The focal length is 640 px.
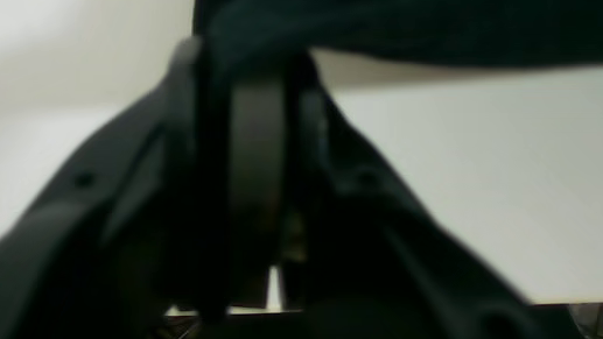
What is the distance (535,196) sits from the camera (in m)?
0.201

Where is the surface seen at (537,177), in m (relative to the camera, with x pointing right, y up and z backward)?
(0.070, -0.002, -0.200)

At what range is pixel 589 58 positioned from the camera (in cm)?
18.6

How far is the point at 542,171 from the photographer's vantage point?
0.199 m

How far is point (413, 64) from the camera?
19.7cm

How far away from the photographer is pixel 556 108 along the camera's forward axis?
194 mm

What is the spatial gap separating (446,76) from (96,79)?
0.118 meters

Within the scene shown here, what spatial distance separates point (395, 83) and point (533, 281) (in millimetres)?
74

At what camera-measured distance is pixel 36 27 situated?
0.713ft

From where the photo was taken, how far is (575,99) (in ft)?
0.632

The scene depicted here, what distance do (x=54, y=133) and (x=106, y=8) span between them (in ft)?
0.164

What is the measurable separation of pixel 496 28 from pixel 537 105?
0.030 meters

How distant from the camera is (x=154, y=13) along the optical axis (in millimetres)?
209

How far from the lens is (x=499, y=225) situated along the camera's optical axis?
8.06 inches

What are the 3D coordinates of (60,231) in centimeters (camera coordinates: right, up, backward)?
(-2.9, -0.7, -7.3)

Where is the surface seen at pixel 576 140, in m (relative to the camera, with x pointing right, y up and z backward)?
(0.080, 0.009, -0.195)
